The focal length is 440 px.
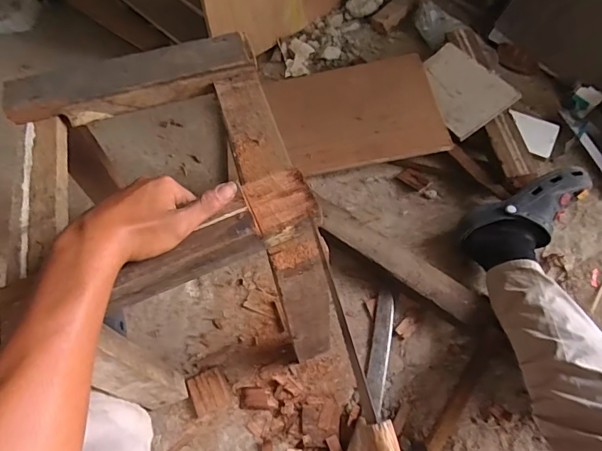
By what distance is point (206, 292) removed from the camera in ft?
2.729

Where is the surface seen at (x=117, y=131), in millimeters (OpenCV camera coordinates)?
(-413, -212, 1010)

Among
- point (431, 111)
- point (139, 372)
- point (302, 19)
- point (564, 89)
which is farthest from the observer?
point (302, 19)

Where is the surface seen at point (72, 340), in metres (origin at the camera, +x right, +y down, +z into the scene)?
(-0.157, 0.079, 0.309)

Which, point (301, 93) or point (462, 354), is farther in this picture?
point (301, 93)

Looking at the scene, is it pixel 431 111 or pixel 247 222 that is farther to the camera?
pixel 431 111

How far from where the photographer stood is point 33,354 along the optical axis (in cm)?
29.2

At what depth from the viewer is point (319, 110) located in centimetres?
100.8

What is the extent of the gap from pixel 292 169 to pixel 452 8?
1009 millimetres

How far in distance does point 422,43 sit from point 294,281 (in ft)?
2.899

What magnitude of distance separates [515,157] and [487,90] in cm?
16.7

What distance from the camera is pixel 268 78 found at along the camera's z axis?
109.6cm

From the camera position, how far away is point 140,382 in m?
0.601

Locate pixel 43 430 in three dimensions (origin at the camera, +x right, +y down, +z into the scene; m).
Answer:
(-0.154, 0.123, 0.270)

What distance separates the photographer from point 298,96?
41.08 inches

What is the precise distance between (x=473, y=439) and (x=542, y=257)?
35.6cm

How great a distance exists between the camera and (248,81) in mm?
582

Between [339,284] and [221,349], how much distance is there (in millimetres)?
234

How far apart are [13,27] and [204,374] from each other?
1.103 metres

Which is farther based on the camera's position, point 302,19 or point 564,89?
point 302,19

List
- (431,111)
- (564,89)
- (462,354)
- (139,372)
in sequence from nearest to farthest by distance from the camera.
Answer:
1. (139,372)
2. (462,354)
3. (431,111)
4. (564,89)

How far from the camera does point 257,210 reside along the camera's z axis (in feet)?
1.423

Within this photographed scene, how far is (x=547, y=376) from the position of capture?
58.2 cm
